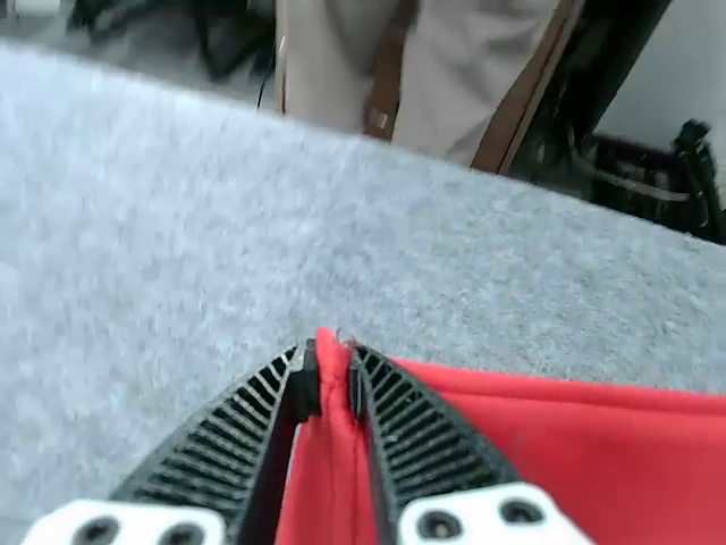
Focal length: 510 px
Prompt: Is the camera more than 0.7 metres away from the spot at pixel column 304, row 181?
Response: No.

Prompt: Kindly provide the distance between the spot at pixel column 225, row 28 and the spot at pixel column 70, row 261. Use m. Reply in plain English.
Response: I'd say 1.449 metres.

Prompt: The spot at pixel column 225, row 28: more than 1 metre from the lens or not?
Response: Yes.

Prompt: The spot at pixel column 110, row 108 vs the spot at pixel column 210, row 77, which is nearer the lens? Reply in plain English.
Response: Closer: the spot at pixel column 110, row 108

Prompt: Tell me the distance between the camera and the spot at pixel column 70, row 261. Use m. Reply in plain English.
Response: About 0.291 metres.

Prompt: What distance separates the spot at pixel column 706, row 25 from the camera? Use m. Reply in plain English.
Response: Estimated at 1.028 metres.

